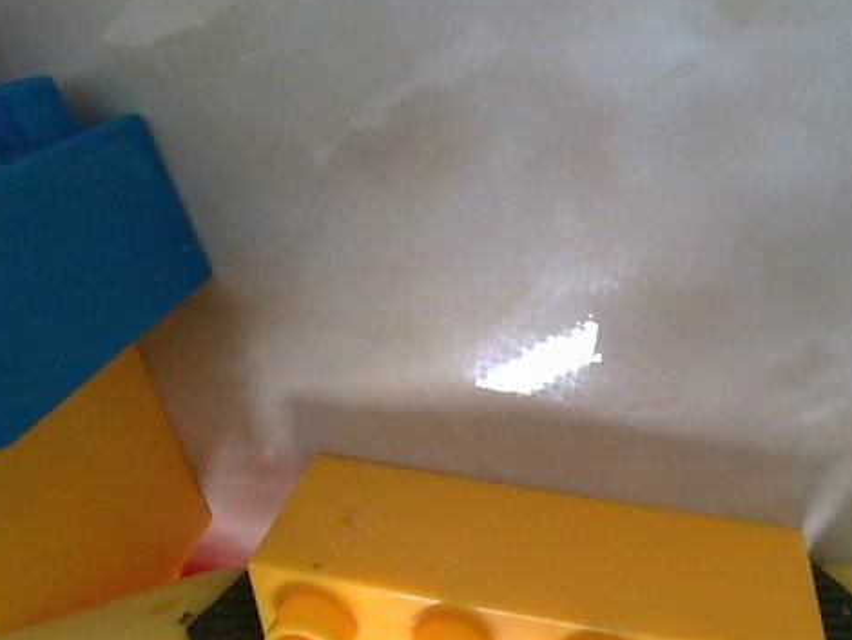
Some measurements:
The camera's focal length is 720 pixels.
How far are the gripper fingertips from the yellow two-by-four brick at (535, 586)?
1.7 centimetres.
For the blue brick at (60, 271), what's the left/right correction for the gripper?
4.3 centimetres to the left.
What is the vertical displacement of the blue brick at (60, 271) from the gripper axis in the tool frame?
5.0 centimetres up.
